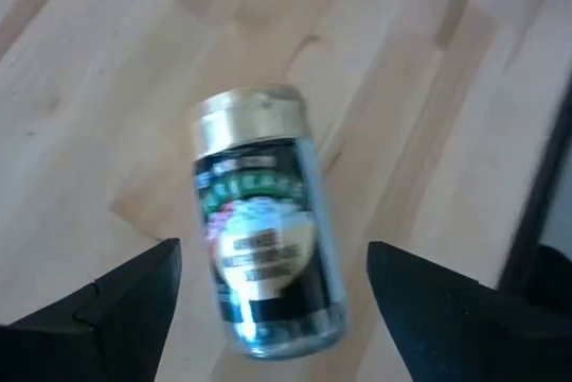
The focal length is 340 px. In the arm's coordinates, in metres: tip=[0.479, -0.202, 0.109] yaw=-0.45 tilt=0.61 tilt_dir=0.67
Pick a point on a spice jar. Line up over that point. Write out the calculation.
Spice jar: pixel (262, 216)
Where the gripper would land: (251, 255)
Offset right in the image ≈ 0.004 m
Offset up in the image ≈ 0.014 m
Image right, in the arm's axes = (cos(yaw), sin(yaw)) = (cos(-0.45), sin(-0.45)) = (0.900, -0.435)
Image up, in the arm's axes = (-sin(yaw), cos(yaw)) = (0.435, 0.900)
Move = offset right * image right + offset up * image up = 0.004 * (0.900, -0.435) + 0.014 * (0.435, 0.900) = (0.010, 0.011) m
Target = tip + move = (0.479, -0.202) + (0.010, 0.011) = (0.489, -0.191) m
Length of the move = sqrt(0.010^2 + 0.011^2) = 0.015 m
Lined up to begin with (within 0.02 m)? 0.015 < 0.02, so yes
